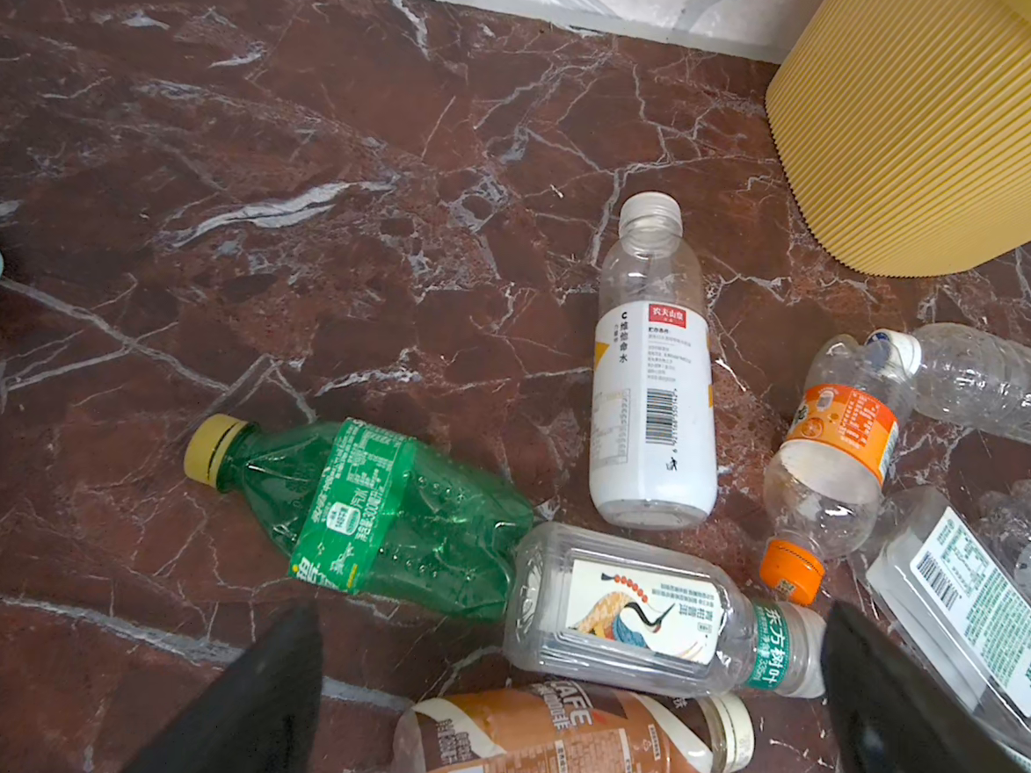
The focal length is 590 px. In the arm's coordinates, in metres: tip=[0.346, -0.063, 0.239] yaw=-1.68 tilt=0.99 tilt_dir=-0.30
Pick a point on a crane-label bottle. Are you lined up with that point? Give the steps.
Crane-label bottle: at (635, 622)
Where the gripper would land if it went straight down: (432, 647)
Error right in the picture ≈ 0.083 m
Error up in the picture ≈ 0.008 m
Picture right, in the arm's axes = (cos(yaw), sin(yaw)) = (cos(-1.68), sin(-1.68)) = (-0.109, -0.994)
Picture up, in the arm's axes = (-sin(yaw), cos(yaw)) = (0.994, -0.109)
Move = error right × picture right + error up × picture up = 0.083 × (-0.109, -0.994) + 0.008 × (0.994, -0.109) = (-0.001, -0.083) m
Goal = tip + move = (0.346, -0.063) + (-0.001, -0.083) = (0.345, -0.146) m
Length of the move = √((-0.001)² + (-0.083)²) = 0.083 m
Lined up (within 0.02 m)? 0.083 ≥ 0.02, so no
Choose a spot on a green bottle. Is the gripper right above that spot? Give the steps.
Green bottle: at (371, 508)
Where the gripper would land if it went straight down: (432, 647)
Error right in the picture ≈ -0.036 m
Error up in the picture ≈ 0.052 m
Picture right, in the arm's axes = (cos(yaw), sin(yaw)) = (cos(-1.68), sin(-1.68)) = (-0.109, -0.994)
Picture up, in the arm's axes = (-sin(yaw), cos(yaw)) = (0.994, -0.109)
Move = error right × picture right + error up × picture up = -0.036 × (-0.109, -0.994) + 0.052 × (0.994, -0.109) = (0.056, 0.030) m
Goal = tip + move = (0.346, -0.063) + (0.056, 0.030) = (0.402, -0.033) m
Length of the move = √(0.056² + 0.030²) = 0.064 m
Lined up (within 0.02 m)? 0.064 ≥ 0.02, so no
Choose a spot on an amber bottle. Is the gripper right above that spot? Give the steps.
Amber bottle: at (554, 754)
Where the gripper would land if it went straight down: (432, 647)
Error right in the picture ≈ 0.046 m
Error up in the picture ≈ -0.036 m
Picture right, in the arm's axes = (cos(yaw), sin(yaw)) = (cos(-1.68), sin(-1.68)) = (-0.109, -0.994)
Picture up, in the arm's axes = (-sin(yaw), cos(yaw)) = (0.994, -0.109)
Move = error right × picture right + error up × picture up = 0.046 × (-0.109, -0.994) + (-0.036) × (0.994, -0.109) = (-0.041, -0.042) m
Goal = tip + move = (0.346, -0.063) + (-0.041, -0.042) = (0.305, -0.105) m
Length of the move = √((-0.041)² + (-0.042)²) = 0.059 m
Lined up (within 0.02 m)? 0.059 ≥ 0.02, so no
